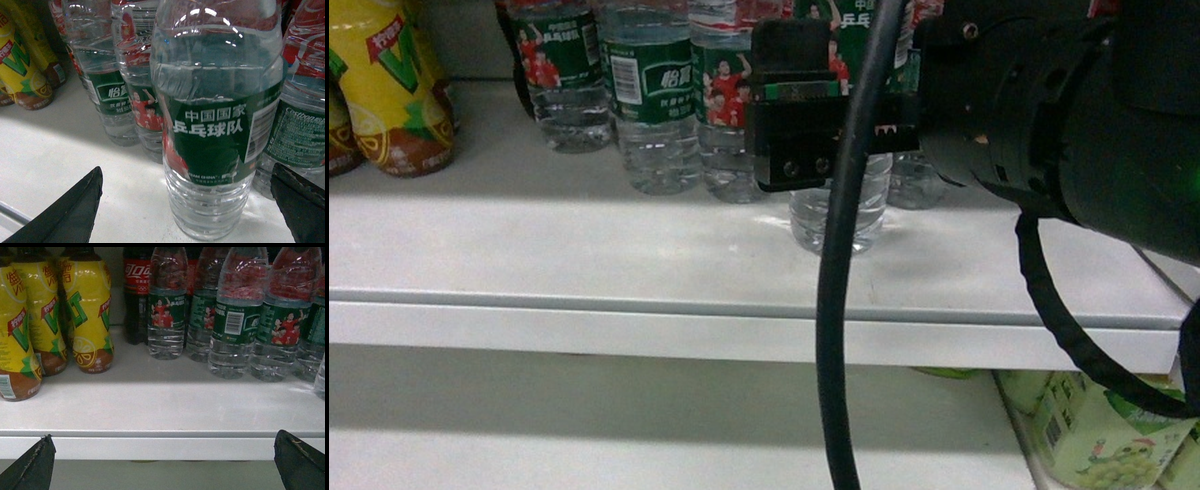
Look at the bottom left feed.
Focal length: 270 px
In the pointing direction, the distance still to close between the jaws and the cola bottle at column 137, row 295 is 16.7 inches.
